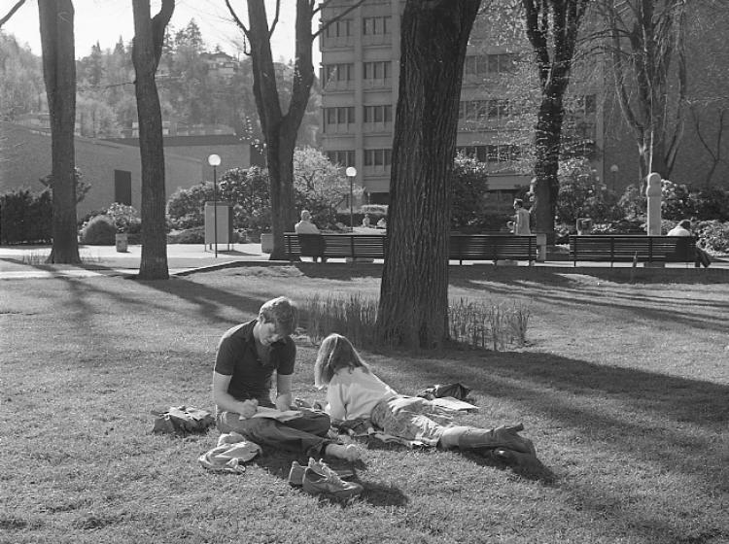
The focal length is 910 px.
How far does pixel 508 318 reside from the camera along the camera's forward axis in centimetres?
1067

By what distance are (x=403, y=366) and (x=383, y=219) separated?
41.8 meters

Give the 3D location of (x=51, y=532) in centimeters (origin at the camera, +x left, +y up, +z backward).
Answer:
(142, -118, -412)

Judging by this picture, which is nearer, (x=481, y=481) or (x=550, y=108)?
(x=481, y=481)

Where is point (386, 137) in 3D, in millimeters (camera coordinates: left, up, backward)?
(-1767, 10875, -73312)

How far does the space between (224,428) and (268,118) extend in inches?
695

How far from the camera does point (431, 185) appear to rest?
31.7ft

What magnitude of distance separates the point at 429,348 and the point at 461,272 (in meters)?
10.2

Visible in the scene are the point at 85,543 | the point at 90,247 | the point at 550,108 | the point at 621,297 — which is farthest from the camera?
the point at 90,247

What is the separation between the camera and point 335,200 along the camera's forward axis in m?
48.1

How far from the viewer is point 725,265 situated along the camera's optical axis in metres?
21.8

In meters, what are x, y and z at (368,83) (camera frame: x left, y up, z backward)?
(-0.35, 15.32, -73.56)

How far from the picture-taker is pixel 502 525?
4262mm

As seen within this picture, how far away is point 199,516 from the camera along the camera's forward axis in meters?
4.38

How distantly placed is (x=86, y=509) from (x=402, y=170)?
5991mm

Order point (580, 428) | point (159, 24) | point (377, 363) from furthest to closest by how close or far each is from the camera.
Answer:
point (159, 24)
point (377, 363)
point (580, 428)

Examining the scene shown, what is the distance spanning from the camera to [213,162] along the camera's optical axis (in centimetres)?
3059

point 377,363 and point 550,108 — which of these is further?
point 550,108

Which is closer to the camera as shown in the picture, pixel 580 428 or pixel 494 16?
pixel 580 428

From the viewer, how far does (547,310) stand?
1366 centimetres

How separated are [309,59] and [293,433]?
61.5 feet

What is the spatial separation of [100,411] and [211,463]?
6.05ft

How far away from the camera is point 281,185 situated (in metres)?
22.9
